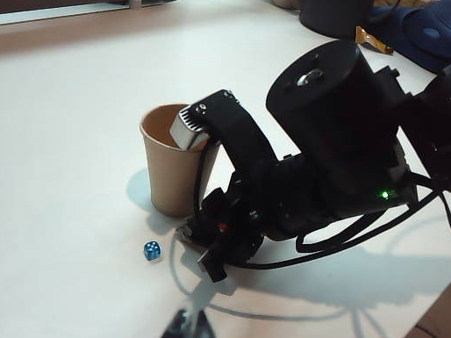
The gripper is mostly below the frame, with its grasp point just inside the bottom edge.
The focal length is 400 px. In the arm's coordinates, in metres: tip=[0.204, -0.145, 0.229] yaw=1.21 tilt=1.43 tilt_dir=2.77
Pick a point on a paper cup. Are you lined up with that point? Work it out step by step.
Paper cup: at (173, 166)
Where the gripper would land, going straight down: below the picture
Gap right in the picture ~ -0.029 m
Gap up in the picture ~ 0.218 m
Picture right, in the arm's axes = (cos(yaw), sin(yaw)) = (cos(1.21), sin(1.21)) = (0.353, 0.936)
Picture up, in the arm's axes = (-sin(yaw), cos(yaw)) = (-0.936, 0.353)
Move = gap right * picture right + gap up * picture up = -0.029 * (0.353, 0.936) + 0.218 * (-0.936, 0.353) = (-0.214, 0.050) m
Target = tip + move = (0.204, -0.145) + (-0.214, 0.050) = (-0.010, -0.095) m
Length of the move = sqrt((-0.214)**2 + 0.050**2) = 0.220 m
Lined up (within 0.02 m)? 0.220 >= 0.02, so no
